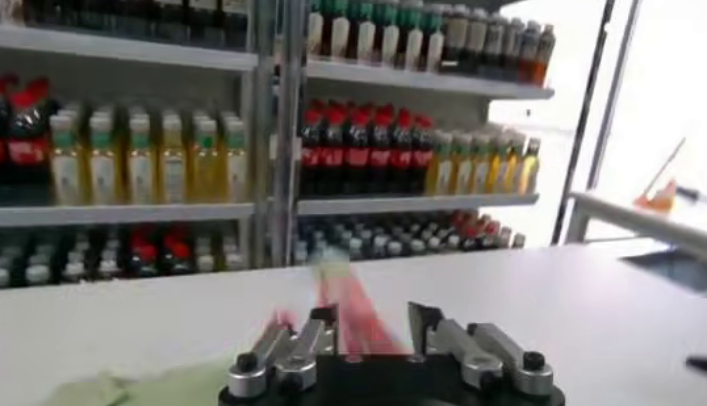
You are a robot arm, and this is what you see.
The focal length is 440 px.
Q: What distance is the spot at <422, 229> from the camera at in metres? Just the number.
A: 1.50
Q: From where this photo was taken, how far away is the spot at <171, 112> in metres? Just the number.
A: 1.09
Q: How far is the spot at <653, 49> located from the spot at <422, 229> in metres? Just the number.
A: 1.94
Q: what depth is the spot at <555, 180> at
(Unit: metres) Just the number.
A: 2.36
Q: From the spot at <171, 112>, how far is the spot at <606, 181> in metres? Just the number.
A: 2.46
